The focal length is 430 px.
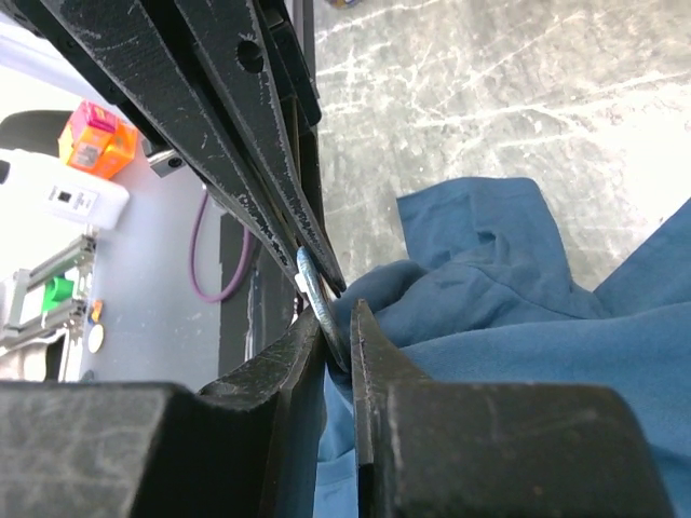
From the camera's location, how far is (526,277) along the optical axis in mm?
272

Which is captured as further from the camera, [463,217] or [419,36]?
[419,36]

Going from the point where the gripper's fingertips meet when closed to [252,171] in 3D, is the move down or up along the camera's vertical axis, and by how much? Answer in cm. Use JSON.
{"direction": "up", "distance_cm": 4.6}

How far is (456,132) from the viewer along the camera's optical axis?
35.8 cm

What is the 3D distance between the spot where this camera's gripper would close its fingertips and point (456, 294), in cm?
14.1

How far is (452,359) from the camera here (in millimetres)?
240

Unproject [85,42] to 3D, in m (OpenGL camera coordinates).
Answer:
(-0.069, 0.055, -0.107)

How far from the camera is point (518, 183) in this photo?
308mm

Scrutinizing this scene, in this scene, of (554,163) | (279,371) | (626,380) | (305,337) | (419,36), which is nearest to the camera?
(279,371)

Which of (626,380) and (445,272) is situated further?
(445,272)

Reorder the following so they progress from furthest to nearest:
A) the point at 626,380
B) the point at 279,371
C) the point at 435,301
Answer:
1. the point at 435,301
2. the point at 626,380
3. the point at 279,371

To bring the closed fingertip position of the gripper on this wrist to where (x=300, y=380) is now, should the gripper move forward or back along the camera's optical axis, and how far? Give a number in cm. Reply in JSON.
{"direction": "back", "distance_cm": 6.8}

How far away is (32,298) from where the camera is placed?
2.906 feet

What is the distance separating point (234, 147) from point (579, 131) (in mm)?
261

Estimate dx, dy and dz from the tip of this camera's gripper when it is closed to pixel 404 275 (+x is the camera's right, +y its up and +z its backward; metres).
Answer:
(0.040, 0.006, -0.140)

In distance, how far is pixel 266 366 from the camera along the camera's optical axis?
0.286ft

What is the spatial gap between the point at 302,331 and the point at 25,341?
0.99 meters

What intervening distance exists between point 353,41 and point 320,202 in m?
0.37

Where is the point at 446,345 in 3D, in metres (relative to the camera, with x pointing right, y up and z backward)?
(0.053, -0.051, -0.242)

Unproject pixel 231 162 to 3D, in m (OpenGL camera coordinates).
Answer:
(-0.038, 0.029, -0.132)

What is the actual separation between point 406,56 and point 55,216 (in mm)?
606

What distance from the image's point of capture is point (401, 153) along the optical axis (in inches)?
15.37

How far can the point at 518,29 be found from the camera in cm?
34.6

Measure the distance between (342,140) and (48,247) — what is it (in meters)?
0.81

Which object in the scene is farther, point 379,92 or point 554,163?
point 379,92

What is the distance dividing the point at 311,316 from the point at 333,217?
0.30 m

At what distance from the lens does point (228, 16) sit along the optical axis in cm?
11.6
